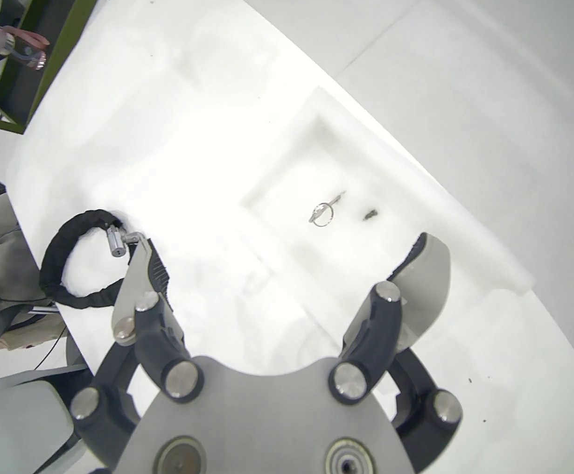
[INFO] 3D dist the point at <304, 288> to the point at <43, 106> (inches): 23.4
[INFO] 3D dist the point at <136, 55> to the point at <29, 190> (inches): 13.9
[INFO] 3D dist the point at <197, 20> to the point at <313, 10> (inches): 31.9
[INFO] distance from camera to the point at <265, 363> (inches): 11.5
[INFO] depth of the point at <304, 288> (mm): 225
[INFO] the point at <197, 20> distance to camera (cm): 27.5
